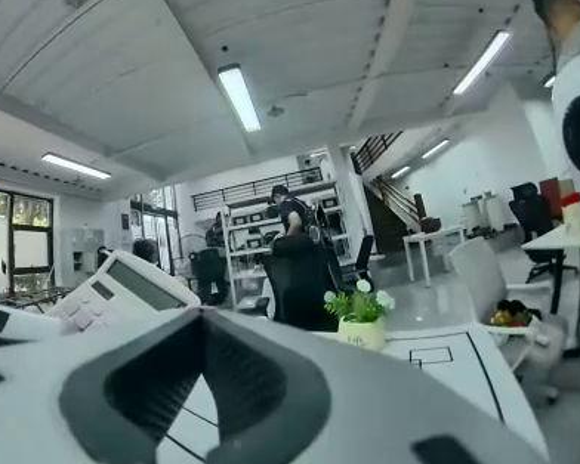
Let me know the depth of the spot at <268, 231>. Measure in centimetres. I'd say 368 centimetres.
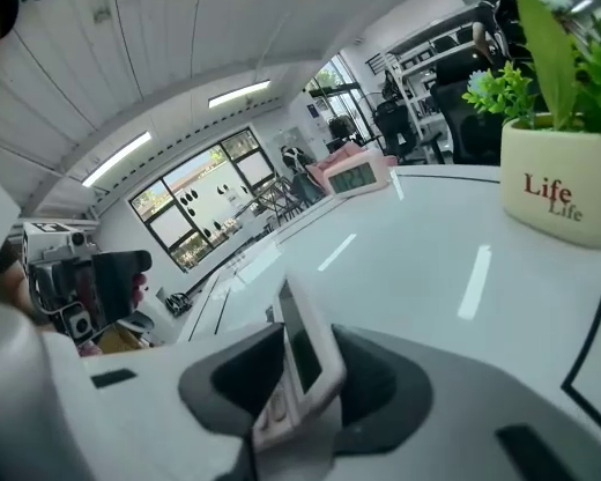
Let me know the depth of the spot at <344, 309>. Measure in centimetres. I'd say 14 centimetres.
